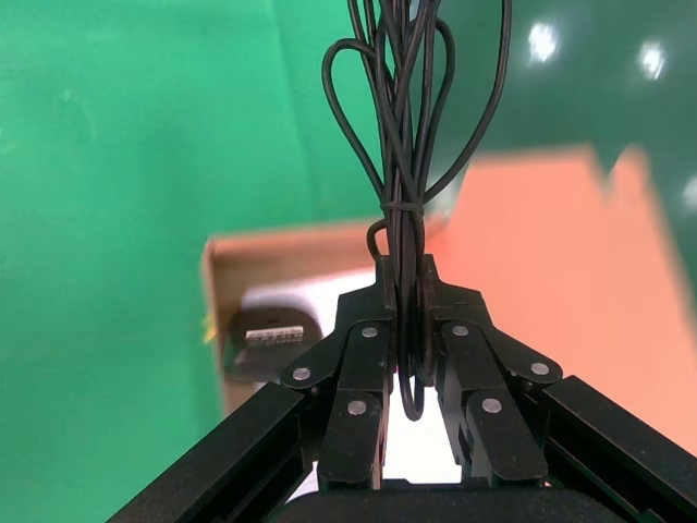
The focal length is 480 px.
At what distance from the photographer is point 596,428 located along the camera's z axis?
8.2cm

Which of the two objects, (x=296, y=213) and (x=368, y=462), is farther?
(x=296, y=213)

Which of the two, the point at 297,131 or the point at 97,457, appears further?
the point at 297,131

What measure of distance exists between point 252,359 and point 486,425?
233mm

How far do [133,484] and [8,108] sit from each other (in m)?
0.249

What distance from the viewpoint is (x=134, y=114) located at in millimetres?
344

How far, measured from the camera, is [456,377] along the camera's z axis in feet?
0.317

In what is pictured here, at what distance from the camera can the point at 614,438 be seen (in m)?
0.080

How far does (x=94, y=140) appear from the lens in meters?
0.330

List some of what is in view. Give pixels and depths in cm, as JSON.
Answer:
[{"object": "mouse", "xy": [264, 341], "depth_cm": 30.1}]

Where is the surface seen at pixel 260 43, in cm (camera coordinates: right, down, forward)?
(-7.1, -17.9, 39.5)

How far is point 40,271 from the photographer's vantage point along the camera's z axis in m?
0.297

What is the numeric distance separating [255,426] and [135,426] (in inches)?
9.21

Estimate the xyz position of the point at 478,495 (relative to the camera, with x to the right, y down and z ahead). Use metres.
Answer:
(0.018, 0.033, 0.065)

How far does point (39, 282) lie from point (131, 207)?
7.0 centimetres

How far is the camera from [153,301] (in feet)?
1.012

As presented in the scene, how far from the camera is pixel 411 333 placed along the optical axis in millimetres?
139

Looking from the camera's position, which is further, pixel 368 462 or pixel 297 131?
pixel 297 131
